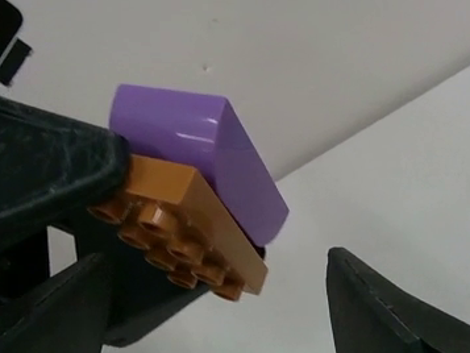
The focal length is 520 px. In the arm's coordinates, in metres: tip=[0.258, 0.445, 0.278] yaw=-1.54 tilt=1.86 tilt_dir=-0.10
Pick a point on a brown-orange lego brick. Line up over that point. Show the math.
Brown-orange lego brick: at (169, 212)
Going straight down, the gripper lands at: (218, 260)
Error right in the image: about 0.002 m
Error up in the image: about -0.017 m (as if seen from straight overhead; perspective puts the point's pixel above the landing spot)
Image right, in the arm's axes = (cos(yaw), sin(yaw)) = (cos(-1.54), sin(-1.54)) = (0.031, -1.000)
Image up, in the arm's axes = (-sin(yaw), cos(yaw)) = (1.000, 0.031)
Move = error right * image right + error up * image up = 0.002 * (0.031, -1.000) + (-0.017) * (1.000, 0.031) = (-0.017, -0.003) m
New position = tip + move = (0.258, 0.445) + (-0.017, -0.003) = (0.241, 0.442) m
Distance to move = sqrt((-0.017)^2 + (-0.003)^2) = 0.017 m
Already lined up (within 0.02 m)? 0.017 < 0.02, so yes
